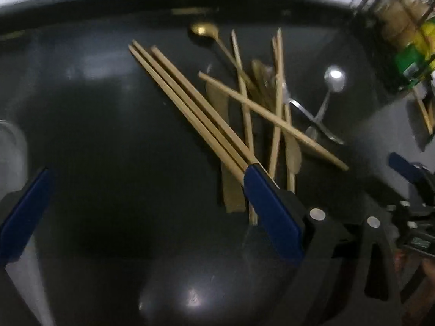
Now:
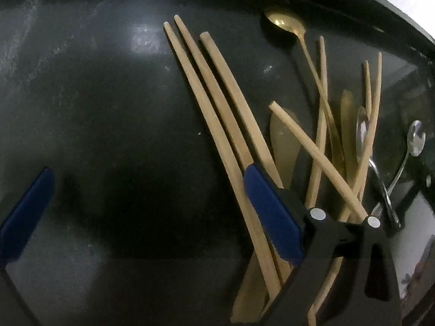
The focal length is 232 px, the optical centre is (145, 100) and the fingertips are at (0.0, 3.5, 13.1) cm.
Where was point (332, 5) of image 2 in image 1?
[238, 8]
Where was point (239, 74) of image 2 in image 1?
[180, 67]
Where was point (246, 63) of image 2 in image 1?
[183, 60]
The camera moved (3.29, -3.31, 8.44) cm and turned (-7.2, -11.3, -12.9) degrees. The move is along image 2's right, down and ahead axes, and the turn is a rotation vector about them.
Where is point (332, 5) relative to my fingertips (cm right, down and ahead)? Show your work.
In image 1: (238, 8)
Lens distortion: too large to triangulate
Depth by eye ≈ 16.3 cm
Right of the camera ≈ 18.8 cm
Down from the camera ≈ -9.6 cm
From the fingertips = (right, down, depth) − fingertips = (18.8, -9.6, 16.3) − (0.0, 3.5, 13.1) = (18.8, -13.1, 3.2) cm
Between the fingers? no
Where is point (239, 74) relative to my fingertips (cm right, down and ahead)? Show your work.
In image 1: (180, 67)
Lens distortion: small
With the camera's turn undone = (180, 67) rotated by (7.2, 11.3, 12.9) degrees = (241, 49)
Disparity in y = 49 − 74 = -25 px
Pixels from centre = 49 − 100 = -51 px
Depth = (focal length × move down − pixels from centre × move ahead) / disparity = (232 × (-3.31) − (-51) × 8.44) / (-25) = (-767.92 − (-430.44)) / (-25) = -337.48 / (-25) = 13.5 cm
Right of the camera ≈ 5.8 cm
Down from the camera ≈ -1.6 cm
From the fingertips = (right, down, depth) − fingertips = (5.8, -1.6, 13.5) − (0.0, 3.5, 13.1) = (5.8, -5.1, 0.4) cm
Between the fingers? no
